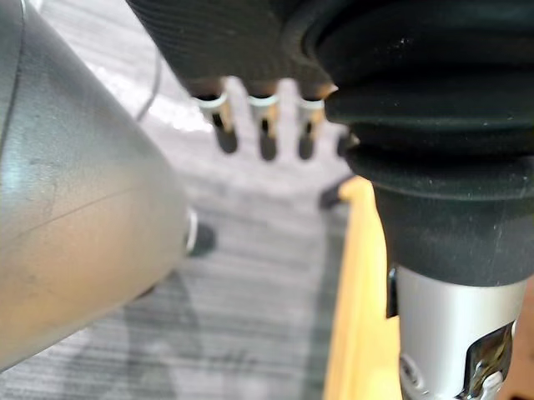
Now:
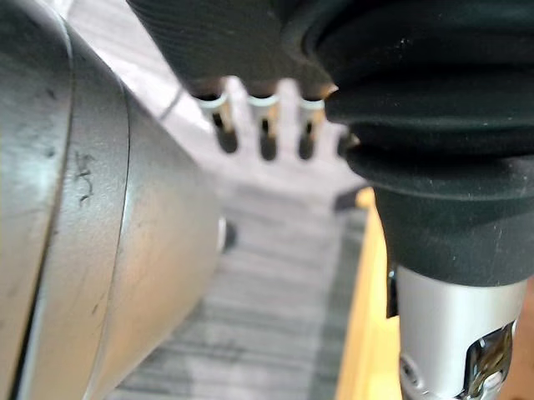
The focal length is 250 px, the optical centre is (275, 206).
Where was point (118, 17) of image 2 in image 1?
[89, 20]
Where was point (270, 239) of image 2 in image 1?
[254, 240]
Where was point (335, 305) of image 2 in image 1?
[325, 306]
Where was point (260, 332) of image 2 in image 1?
[246, 337]
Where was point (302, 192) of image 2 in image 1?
[286, 190]
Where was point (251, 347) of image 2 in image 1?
[236, 353]
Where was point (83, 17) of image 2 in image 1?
[55, 23]
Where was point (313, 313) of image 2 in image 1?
[301, 316]
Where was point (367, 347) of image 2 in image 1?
[352, 348]
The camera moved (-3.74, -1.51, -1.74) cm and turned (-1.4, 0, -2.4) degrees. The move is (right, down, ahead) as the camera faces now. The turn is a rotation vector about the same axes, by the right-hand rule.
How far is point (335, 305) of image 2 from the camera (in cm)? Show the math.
Match in image 1: (325, 306)
Lens distortion: small
Without the rotation = (325, 306) rotated by (1.4, 0, 2.4) degrees = (320, 301)
Shift in x = 320 - 335 = -15 px
Pixels from centre = 320 - 275 = 45 px
Depth = (focal length * move right - pixels from centre * move ahead) / shift = (250 * (-3.74) - 45 * (-1.74)) / (-15) = (-935 - (-78.3)) / (-15) = -856.7 / (-15) = 57.1 cm
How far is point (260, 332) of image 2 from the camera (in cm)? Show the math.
Match in image 1: (246, 337)
Lens distortion: small
Without the rotation = (246, 337) rotated by (1.4, 0, 2.4) degrees = (241, 328)
Shift in x = 241 - 260 = -19 px
Pixels from centre = 241 - 275 = -34 px
Depth = (focal length * move right - pixels from centre * move ahead) / shift = (250 * (-3.74) - (-34) * (-1.74)) / (-19) = (-935 - 59.16) / (-19) = -994.16 / (-19) = 52.3 cm
